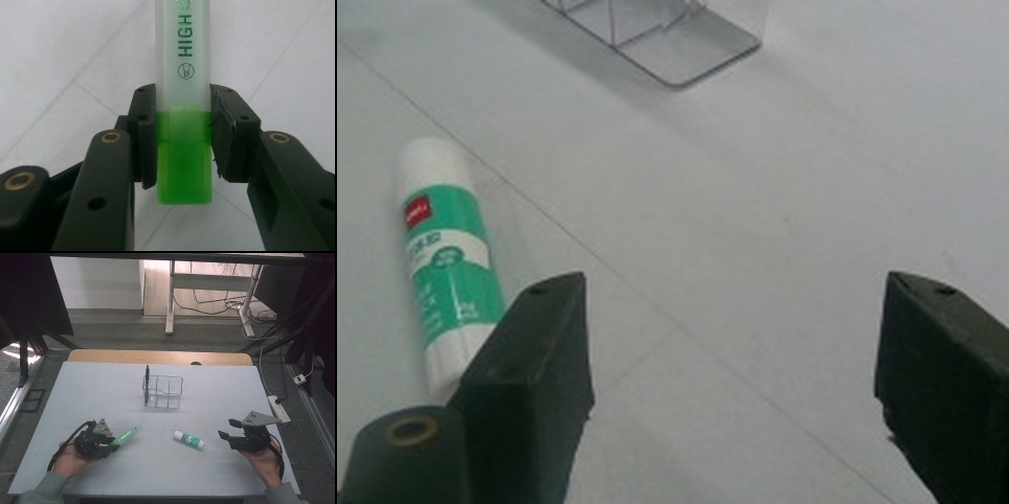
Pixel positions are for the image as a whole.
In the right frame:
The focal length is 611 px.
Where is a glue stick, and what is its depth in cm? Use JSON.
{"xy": [441, 272], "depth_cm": 17.4}
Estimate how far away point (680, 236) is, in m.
0.216
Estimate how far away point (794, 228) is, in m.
0.219
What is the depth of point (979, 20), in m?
0.304
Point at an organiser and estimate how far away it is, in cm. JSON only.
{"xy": [655, 4], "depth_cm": 26.6}
